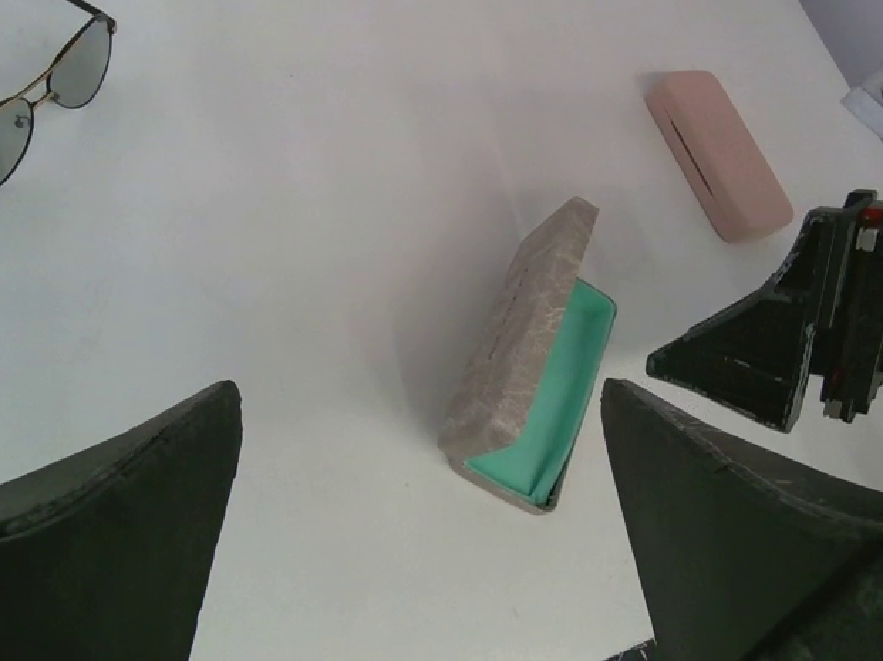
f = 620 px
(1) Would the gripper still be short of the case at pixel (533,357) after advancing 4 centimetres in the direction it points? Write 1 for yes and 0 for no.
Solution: 1
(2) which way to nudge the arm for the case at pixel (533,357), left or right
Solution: right
